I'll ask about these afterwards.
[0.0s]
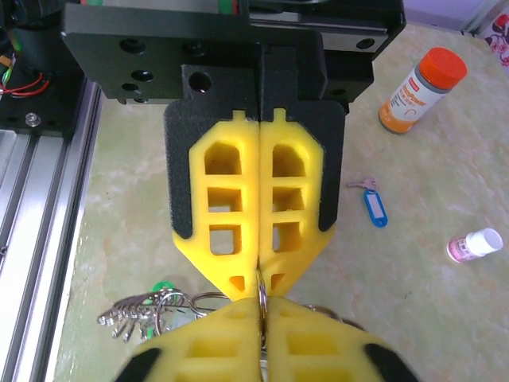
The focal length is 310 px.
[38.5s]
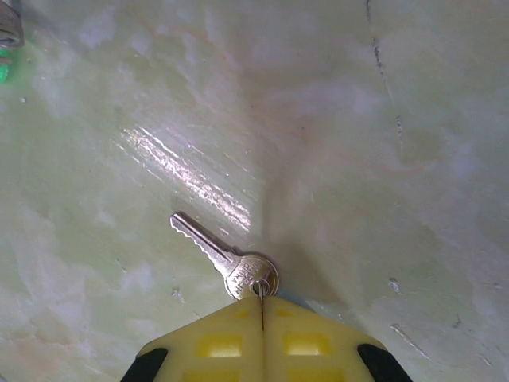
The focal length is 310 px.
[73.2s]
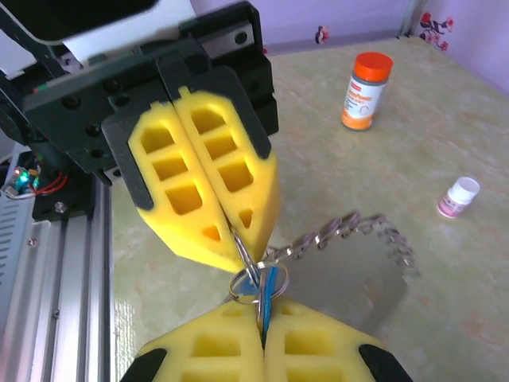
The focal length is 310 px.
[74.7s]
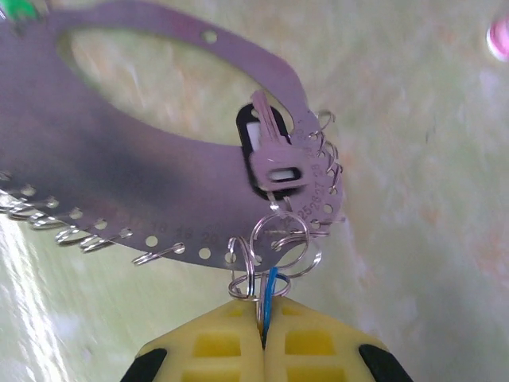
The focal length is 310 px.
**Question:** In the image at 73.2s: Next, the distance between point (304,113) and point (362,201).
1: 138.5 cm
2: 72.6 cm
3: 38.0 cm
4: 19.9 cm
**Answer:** 4

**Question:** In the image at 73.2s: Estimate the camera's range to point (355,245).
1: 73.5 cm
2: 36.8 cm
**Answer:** 2

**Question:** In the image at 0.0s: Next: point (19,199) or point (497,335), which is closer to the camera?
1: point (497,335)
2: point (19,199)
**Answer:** 2

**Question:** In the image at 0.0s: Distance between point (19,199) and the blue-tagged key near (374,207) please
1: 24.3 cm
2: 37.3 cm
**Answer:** 2

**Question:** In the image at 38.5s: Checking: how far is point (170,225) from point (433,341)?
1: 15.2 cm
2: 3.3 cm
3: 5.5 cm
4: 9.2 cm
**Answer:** 4

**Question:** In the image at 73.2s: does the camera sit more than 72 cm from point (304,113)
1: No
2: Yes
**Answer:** 1

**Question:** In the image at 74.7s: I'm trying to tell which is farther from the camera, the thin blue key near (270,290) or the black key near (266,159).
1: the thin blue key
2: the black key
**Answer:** 2

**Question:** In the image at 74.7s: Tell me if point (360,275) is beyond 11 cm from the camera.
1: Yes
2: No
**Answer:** 1

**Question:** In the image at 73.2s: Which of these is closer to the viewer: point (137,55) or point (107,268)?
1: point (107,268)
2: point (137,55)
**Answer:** 2

